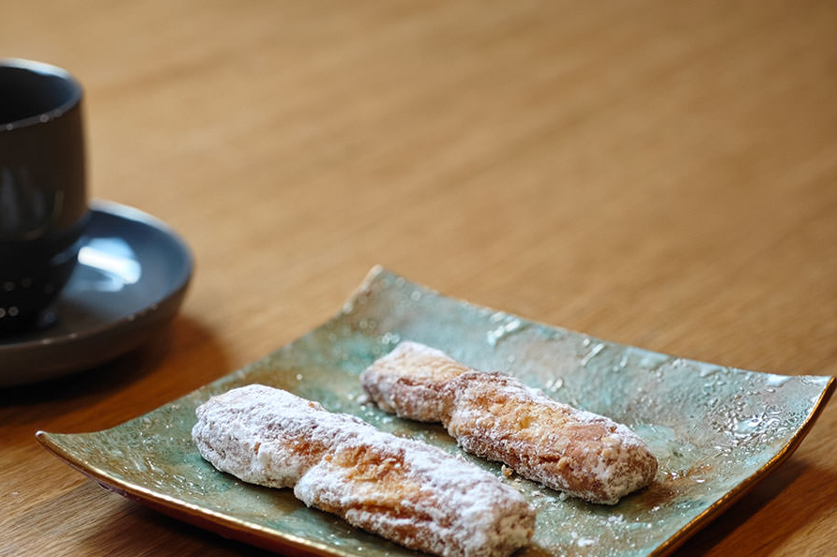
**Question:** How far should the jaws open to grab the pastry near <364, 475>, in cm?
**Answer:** I'd put it at 2.6 cm.

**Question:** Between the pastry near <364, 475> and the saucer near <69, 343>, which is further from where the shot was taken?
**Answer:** The saucer lies farther out.

